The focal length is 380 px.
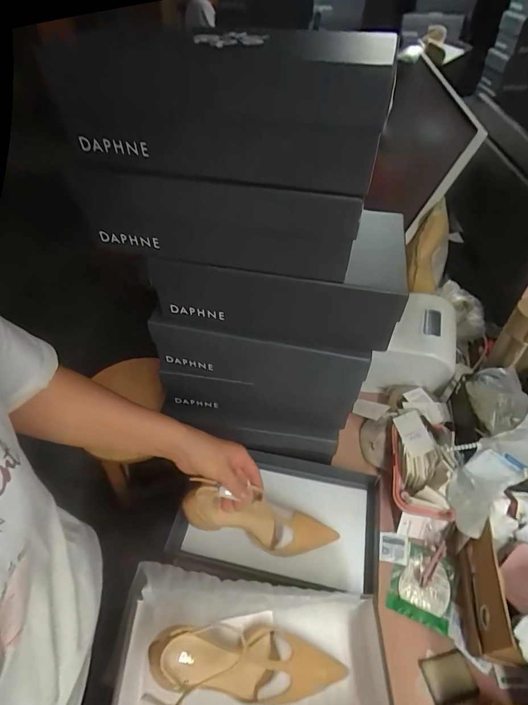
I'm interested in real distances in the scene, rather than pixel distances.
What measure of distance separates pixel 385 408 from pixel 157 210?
1.716ft

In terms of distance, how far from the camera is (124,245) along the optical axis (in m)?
0.436

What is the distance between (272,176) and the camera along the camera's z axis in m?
0.346

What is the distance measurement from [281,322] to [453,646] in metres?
0.479

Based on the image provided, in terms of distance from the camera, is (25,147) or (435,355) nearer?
(25,147)

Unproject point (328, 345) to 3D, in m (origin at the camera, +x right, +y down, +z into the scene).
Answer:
(0.081, -0.009, 0.476)

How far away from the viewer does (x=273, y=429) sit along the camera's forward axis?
61.6 centimetres

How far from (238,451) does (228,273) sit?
0.238 metres

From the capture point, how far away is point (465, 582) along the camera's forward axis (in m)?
0.531

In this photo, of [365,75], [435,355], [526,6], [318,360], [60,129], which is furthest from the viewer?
[526,6]

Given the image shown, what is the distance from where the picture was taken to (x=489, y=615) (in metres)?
0.474

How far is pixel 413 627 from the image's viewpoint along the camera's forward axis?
50.9cm

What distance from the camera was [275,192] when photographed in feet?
1.159

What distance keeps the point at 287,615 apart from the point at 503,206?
920mm

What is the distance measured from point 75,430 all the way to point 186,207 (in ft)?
0.920

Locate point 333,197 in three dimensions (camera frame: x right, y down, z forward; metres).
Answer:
(0.062, -0.140, 0.342)

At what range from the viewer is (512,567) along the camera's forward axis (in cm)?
48.2

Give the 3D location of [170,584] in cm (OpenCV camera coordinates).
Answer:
(-11.2, 28.0, 45.8)

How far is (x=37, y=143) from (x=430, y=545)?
28.17 inches

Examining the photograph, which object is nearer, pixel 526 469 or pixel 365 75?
pixel 365 75

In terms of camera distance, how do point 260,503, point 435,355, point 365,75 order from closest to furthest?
point 365,75 → point 260,503 → point 435,355

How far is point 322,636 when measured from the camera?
0.489 meters
